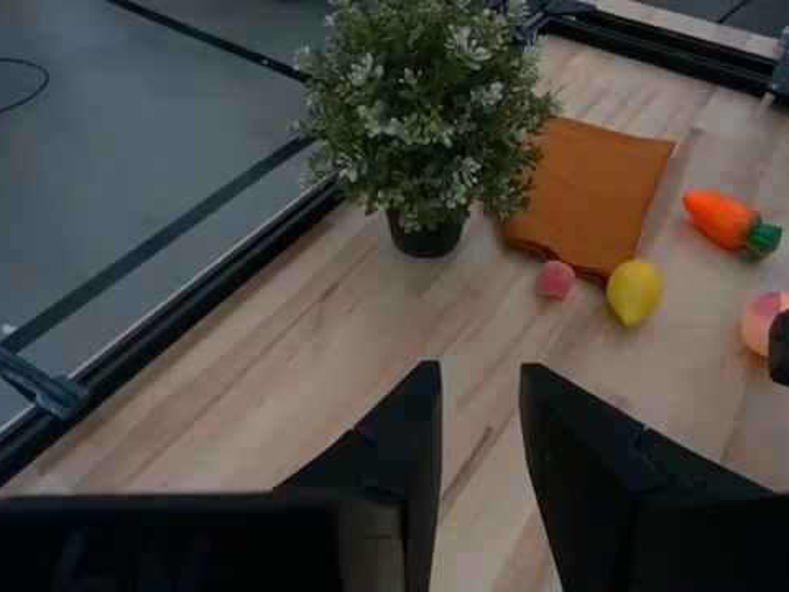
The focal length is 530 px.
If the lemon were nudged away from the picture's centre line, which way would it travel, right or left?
right
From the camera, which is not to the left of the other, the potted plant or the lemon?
the lemon
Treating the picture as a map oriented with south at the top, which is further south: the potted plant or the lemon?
the potted plant
